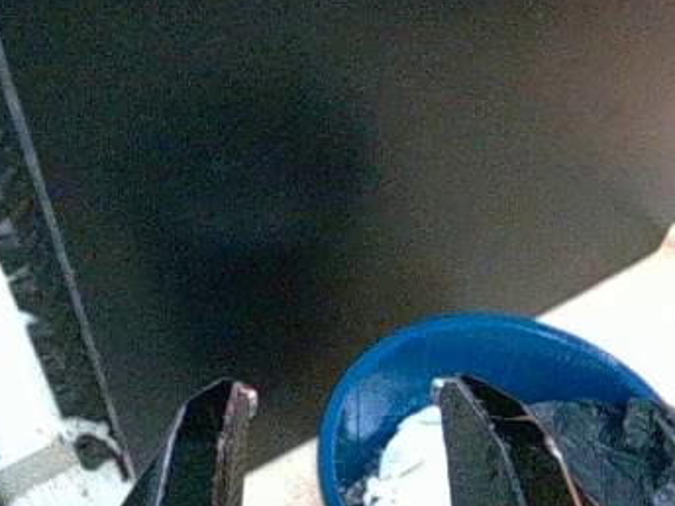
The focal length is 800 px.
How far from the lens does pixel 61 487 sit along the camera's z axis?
33.23 inches

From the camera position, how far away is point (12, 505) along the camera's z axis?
0.822m

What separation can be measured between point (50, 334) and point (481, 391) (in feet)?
1.690

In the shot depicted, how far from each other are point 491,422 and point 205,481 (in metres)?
0.035

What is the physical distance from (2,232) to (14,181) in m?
0.093

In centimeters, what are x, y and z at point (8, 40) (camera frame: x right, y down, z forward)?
(-15.3, -9.9, 36.8)

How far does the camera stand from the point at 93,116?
1.388 ft

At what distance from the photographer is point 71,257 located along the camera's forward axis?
482 mm

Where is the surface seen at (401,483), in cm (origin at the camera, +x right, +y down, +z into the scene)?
(5.4, 19.8, 69.2)

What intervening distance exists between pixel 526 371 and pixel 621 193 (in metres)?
0.322

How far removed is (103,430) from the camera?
2.211 feet

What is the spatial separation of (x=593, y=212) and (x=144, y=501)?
0.903 meters

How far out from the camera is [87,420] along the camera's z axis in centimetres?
67.2

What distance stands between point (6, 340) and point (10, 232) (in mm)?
205

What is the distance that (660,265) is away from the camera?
1162 mm

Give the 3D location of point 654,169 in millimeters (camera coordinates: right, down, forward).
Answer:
(366, -96, 960)

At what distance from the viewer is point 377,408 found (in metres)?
0.704

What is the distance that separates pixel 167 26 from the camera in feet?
1.353
